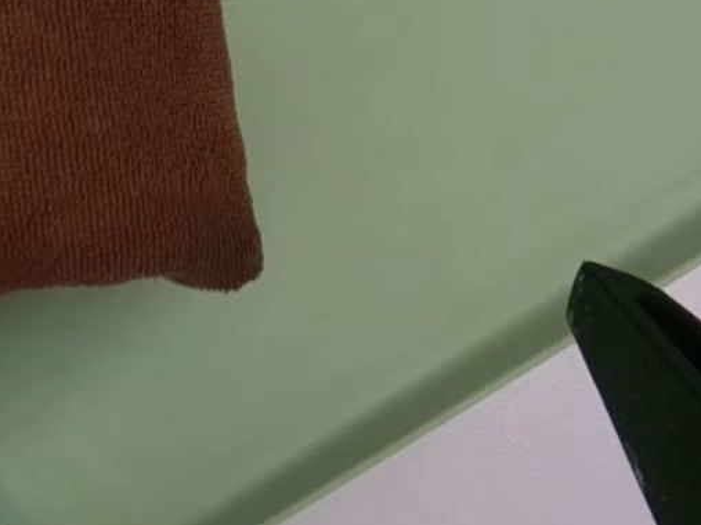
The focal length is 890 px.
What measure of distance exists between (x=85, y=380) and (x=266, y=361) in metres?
0.05

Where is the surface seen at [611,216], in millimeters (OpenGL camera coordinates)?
(64, 11, -244)

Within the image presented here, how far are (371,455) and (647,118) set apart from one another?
109 mm

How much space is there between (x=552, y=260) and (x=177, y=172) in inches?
4.55

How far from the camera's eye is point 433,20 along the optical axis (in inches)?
8.78

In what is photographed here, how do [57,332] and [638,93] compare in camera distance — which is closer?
[57,332]

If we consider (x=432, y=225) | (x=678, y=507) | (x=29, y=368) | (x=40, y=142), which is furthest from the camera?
(x=432, y=225)

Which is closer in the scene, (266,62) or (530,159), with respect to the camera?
(266,62)

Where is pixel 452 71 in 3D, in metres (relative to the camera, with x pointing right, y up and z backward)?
(0.023, 0.046, -0.227)

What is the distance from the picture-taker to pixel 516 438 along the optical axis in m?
0.25

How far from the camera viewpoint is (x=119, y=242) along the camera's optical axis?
0.16 m

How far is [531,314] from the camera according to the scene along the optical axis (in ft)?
0.80

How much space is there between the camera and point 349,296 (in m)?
0.23

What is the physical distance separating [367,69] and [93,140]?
0.09 metres

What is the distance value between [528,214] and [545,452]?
0.216 feet

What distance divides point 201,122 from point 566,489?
154 mm

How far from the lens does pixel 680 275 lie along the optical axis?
0.25 m

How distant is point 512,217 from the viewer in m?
0.24

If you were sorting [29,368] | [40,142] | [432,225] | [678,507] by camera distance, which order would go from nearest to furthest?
[678,507] → [40,142] → [29,368] → [432,225]

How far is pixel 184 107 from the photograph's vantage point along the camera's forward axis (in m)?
0.16

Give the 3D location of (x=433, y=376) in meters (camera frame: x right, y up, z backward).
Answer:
(0.020, -0.030, -0.239)

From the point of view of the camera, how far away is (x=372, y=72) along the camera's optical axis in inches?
8.71
